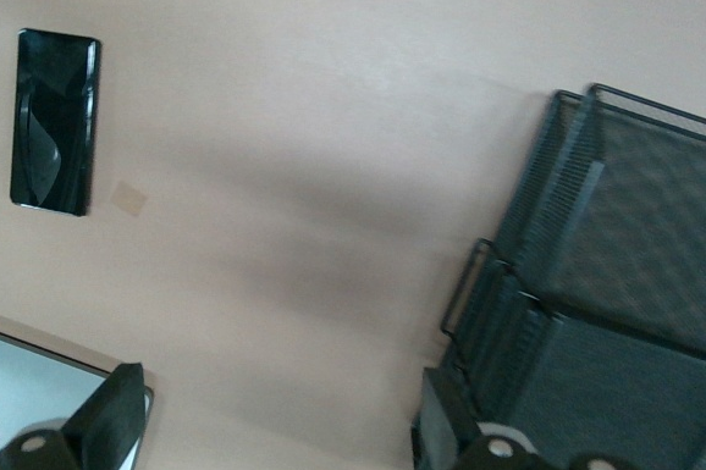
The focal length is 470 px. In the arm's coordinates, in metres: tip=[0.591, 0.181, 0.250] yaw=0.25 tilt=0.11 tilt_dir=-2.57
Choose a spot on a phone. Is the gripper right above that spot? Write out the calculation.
Phone: pixel (55, 62)
Where the gripper would land: (333, 228)
Error right in the image ~ -0.242 m
Error up in the image ~ 0.147 m
Image right, in the arm's axes = (cos(yaw), sin(yaw)) = (cos(0.25), sin(0.25)) = (0.969, 0.247)
Image up, in the arm's axes = (-sin(yaw), cos(yaw)) = (-0.247, 0.969)
Move = error right * image right + error up * image up = -0.242 * (0.969, 0.247) + 0.147 * (-0.247, 0.969) = (-0.271, 0.083) m
Goal = tip + move = (0.591, 0.181) + (-0.271, 0.083) = (0.320, 0.264) m
Distance to move = sqrt((-0.271)**2 + 0.083**2) = 0.283 m
Lined up (within 0.02 m)? 0.283 >= 0.02, so no
